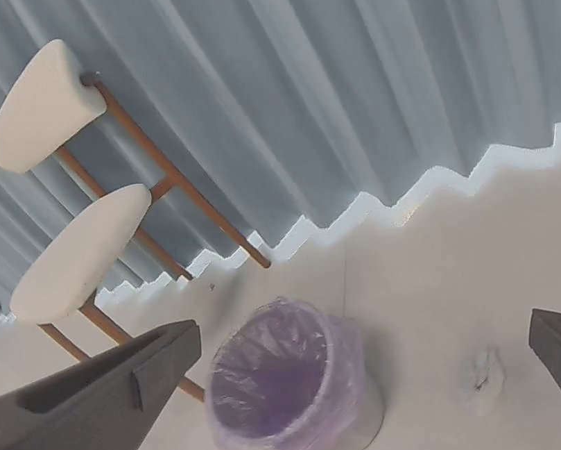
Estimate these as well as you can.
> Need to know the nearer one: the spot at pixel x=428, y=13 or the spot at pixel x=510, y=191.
the spot at pixel x=428, y=13
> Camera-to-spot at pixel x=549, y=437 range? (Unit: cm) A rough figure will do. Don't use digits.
forty-two centimetres
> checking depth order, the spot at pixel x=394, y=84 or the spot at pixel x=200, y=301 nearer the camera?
the spot at pixel x=394, y=84
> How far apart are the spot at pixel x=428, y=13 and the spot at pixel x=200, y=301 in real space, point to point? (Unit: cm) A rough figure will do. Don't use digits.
one hundred four centimetres
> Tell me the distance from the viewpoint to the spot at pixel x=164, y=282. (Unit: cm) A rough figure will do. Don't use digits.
one hundred thirty-nine centimetres
